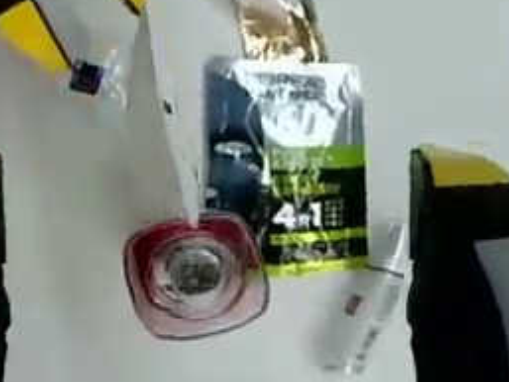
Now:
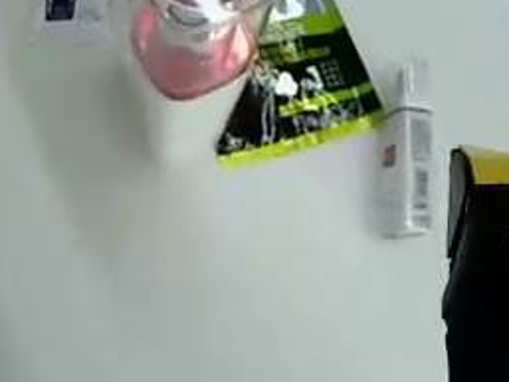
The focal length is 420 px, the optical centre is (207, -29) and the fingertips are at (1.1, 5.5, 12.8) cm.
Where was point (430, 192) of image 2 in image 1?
[374, 345]
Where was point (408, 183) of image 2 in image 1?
[360, 334]
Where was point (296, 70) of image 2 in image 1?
[300, 203]
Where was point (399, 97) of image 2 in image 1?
[383, 257]
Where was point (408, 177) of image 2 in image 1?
[361, 330]
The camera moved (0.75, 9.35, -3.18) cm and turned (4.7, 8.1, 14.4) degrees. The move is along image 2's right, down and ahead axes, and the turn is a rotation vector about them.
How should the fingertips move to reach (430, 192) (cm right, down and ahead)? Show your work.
Same point in image 1: (374, 345)
Lens distortion: too large to triangulate
Depth ≈ 20.1 cm
Right of the camera ≈ 13.4 cm
Down from the camera ≈ 13.3 cm
From the fingertips = (right, down, depth) - fingertips = (13.4, 13.3, 20.1) - (1.1, 5.5, 12.8) = (12.3, 7.8, 7.3) cm
Between the fingers? no
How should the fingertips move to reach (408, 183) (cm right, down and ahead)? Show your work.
Same point in image 1: (360, 334)
Lens distortion: too large to triangulate
Depth ≈ 20.6 cm
Right of the camera ≈ 12.0 cm
Down from the camera ≈ 12.6 cm
From the fingertips = (right, down, depth) - fingertips = (12.0, 12.6, 20.6) - (1.1, 5.5, 12.8) = (10.9, 7.1, 7.8) cm
Between the fingers? no
